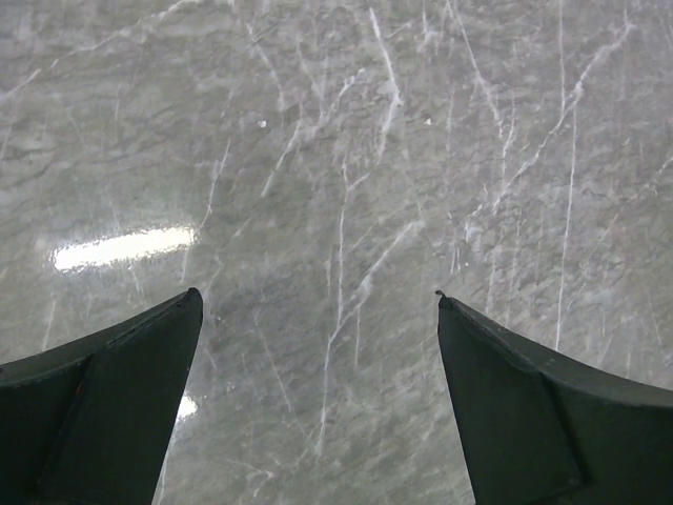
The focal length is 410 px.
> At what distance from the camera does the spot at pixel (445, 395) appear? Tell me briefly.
0.432 m or so.
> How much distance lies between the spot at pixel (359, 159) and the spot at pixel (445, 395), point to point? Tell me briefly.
Just about 0.260 m.
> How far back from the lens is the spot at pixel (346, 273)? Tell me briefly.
0.400 m, roughly.
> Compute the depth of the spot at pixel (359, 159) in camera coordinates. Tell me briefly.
The depth is 0.409 m.
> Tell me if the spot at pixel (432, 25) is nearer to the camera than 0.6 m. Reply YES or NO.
YES
